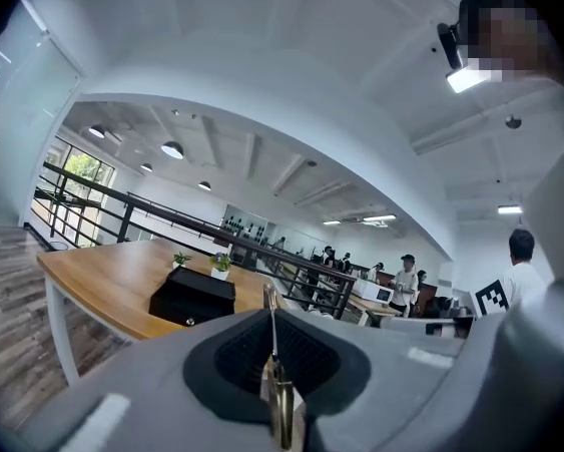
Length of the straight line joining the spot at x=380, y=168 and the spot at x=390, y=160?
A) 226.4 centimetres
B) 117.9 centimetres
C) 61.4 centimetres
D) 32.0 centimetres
D)

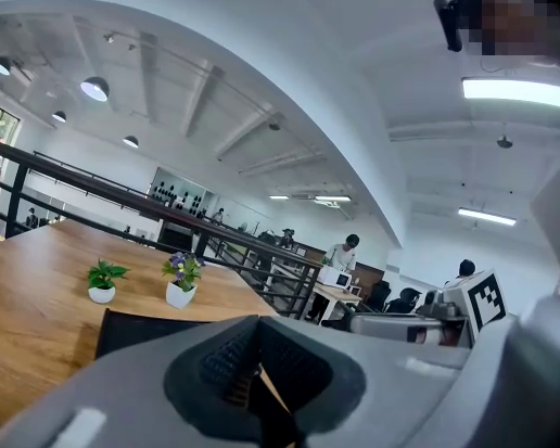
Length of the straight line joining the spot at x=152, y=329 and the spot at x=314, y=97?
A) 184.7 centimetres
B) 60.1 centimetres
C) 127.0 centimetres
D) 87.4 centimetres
A)

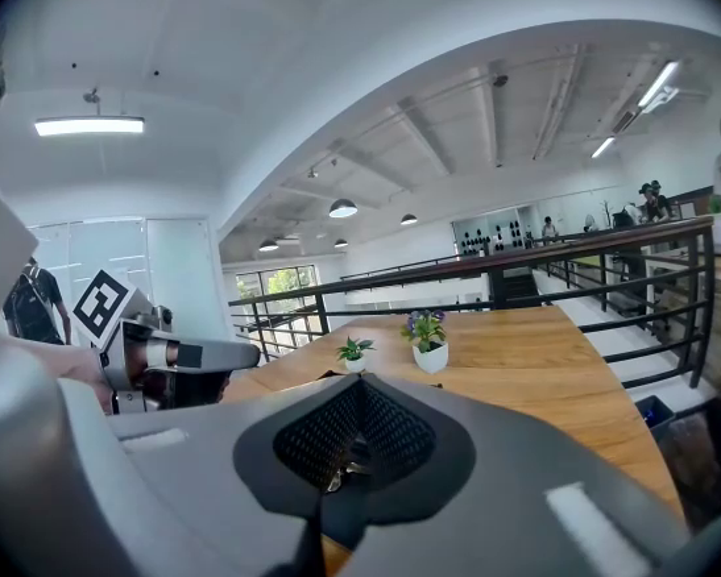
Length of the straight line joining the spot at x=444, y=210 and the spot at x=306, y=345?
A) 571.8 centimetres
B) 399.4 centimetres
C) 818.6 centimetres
A)

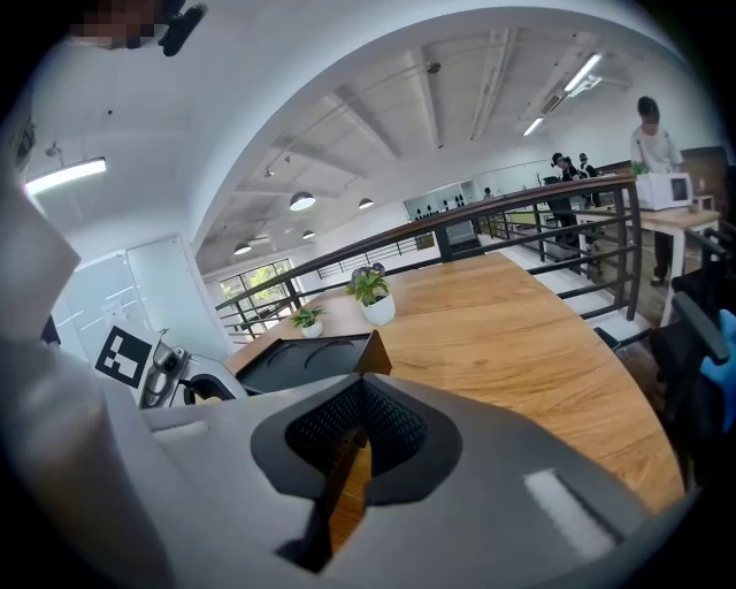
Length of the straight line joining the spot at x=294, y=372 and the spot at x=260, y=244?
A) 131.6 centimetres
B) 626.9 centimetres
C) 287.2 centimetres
B)

